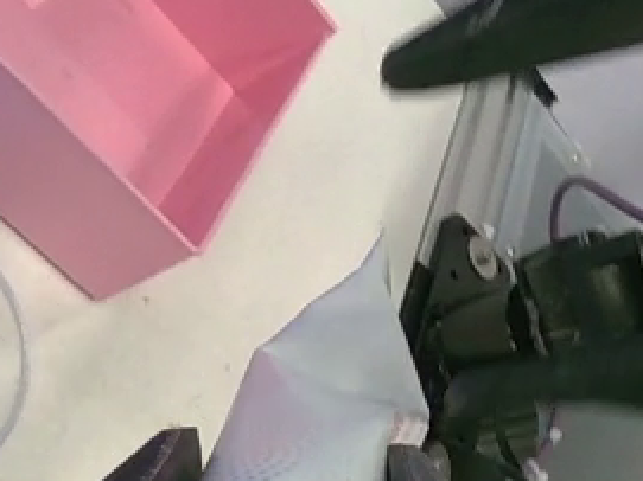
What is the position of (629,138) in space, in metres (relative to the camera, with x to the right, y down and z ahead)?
(0.259, -0.084, 0.797)

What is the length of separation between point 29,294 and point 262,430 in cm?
27.3

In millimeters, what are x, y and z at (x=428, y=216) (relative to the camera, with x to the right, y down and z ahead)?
(69, -14, 612)

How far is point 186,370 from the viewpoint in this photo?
0.429 m

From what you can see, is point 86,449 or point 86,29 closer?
point 86,449

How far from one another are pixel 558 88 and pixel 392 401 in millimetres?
659

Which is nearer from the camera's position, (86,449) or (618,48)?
(618,48)

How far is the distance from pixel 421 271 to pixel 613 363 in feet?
1.441

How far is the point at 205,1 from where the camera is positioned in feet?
1.576

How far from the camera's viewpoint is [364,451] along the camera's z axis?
13.3 cm

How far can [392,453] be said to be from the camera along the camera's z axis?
0.133m

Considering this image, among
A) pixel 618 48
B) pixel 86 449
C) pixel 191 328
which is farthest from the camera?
pixel 191 328

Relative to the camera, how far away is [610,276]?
463 millimetres

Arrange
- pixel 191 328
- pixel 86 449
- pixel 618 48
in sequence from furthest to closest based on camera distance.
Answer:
pixel 191 328, pixel 86 449, pixel 618 48

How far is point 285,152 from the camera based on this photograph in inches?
20.94

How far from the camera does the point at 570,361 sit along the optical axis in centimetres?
15.0

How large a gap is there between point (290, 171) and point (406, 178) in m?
0.108

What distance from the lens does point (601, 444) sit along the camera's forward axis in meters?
0.688

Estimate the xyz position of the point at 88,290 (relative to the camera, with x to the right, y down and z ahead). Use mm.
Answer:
(-99, 22, 398)

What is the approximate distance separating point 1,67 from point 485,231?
1.286ft

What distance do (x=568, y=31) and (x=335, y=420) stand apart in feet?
0.259

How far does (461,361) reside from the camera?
1.781ft
